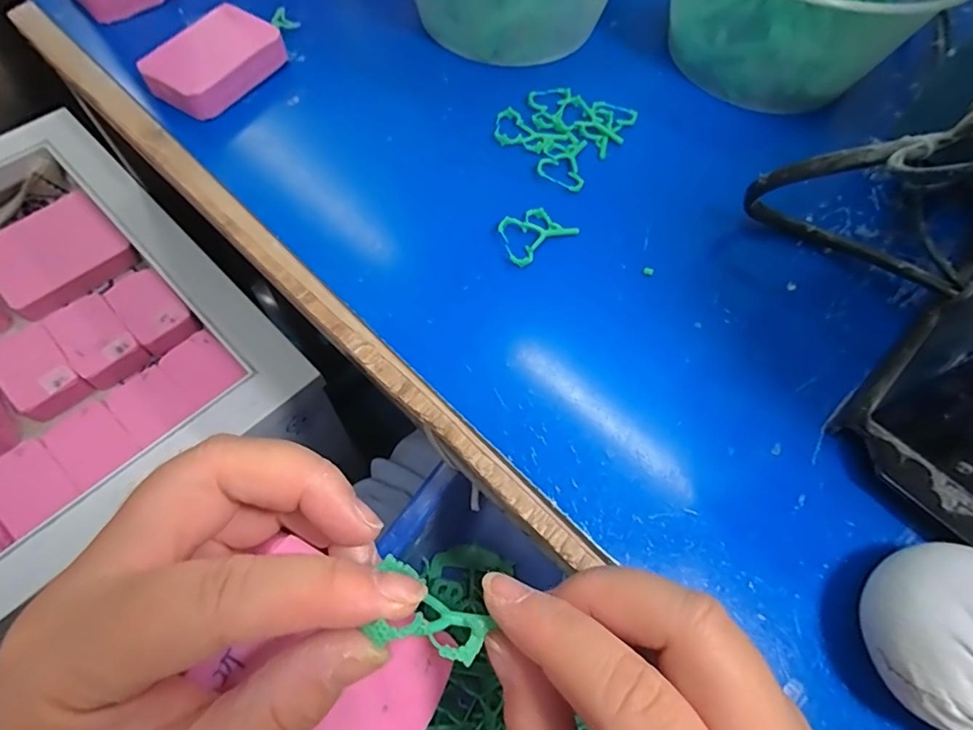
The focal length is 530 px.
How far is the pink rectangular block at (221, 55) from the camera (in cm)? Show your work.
Edges: (161, 100), (270, 23)
Physical span ≈ 7.7 cm
Apparent span = √((270 − 161)² + (100 − 23)²) = 133 px
Depth = focal length × physical span ÷ apparent span = 530 × 7.7 ÷ 133 = 30.7 cm
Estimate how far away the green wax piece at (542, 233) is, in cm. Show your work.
Edges: (514, 265), (576, 227)
Physical span ≈ 3.6 cm
Apparent span = √((576 − 514)² + (265 − 227)²) = 73 px
Depth = focal length × physical span ÷ apparent span = 530 × 3.6 ÷ 73 = 26.1 cm
